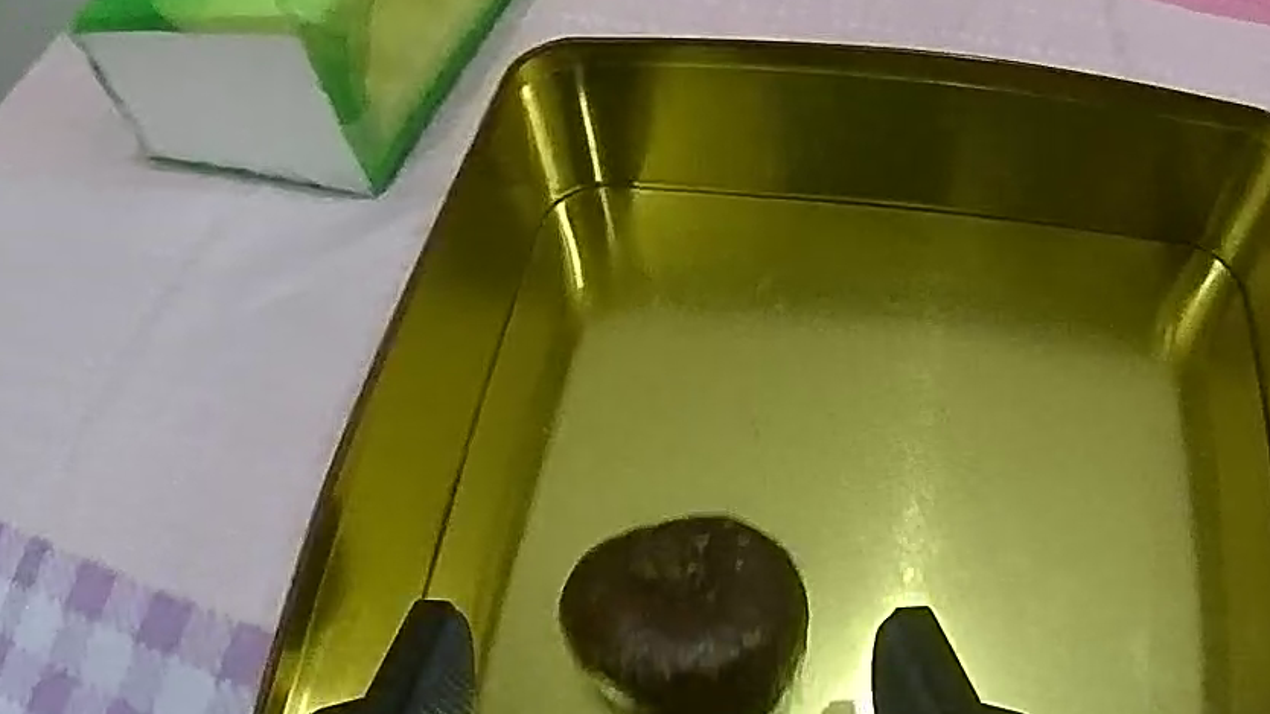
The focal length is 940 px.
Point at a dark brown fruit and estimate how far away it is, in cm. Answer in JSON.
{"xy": [684, 611], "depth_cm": 14.5}
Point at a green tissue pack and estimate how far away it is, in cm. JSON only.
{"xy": [303, 12], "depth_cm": 19.8}
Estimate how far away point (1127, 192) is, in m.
0.197
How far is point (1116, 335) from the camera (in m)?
0.196
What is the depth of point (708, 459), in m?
0.191
